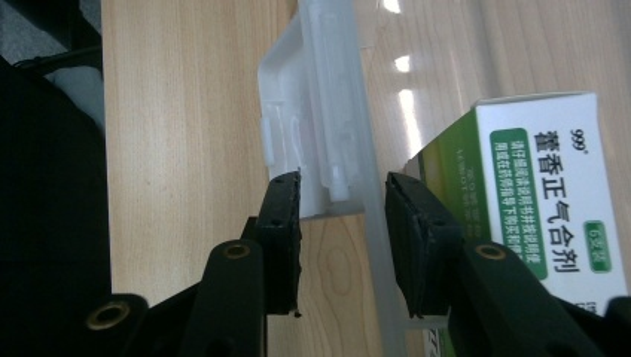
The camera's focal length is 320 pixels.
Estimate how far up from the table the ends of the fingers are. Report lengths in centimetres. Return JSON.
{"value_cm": 6.5}
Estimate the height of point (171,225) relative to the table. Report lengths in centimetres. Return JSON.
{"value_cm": 0.0}
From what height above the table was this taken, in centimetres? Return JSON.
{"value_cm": 17.7}
